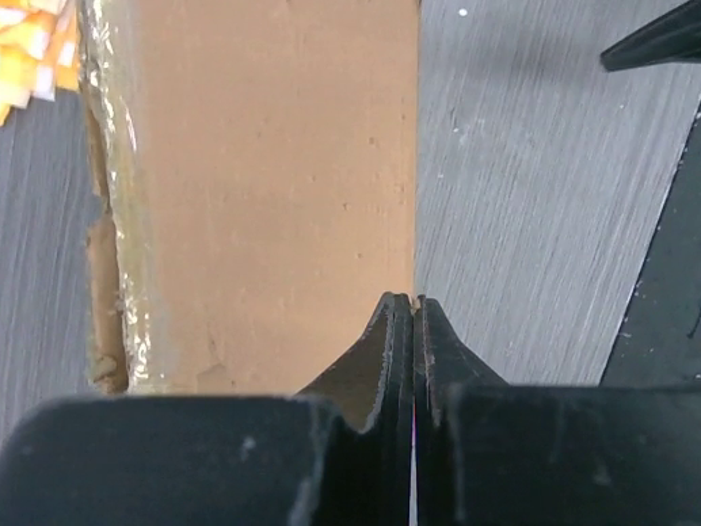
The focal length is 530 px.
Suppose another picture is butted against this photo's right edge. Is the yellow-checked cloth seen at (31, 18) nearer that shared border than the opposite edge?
no
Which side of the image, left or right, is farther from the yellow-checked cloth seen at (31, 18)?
right
